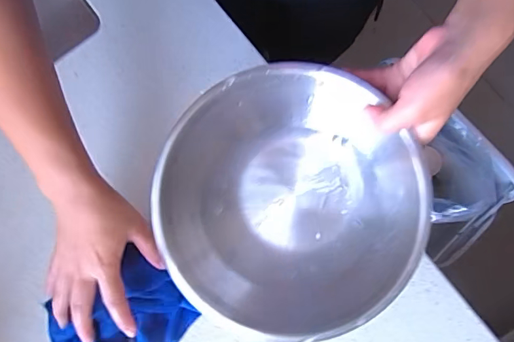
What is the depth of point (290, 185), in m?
0.342
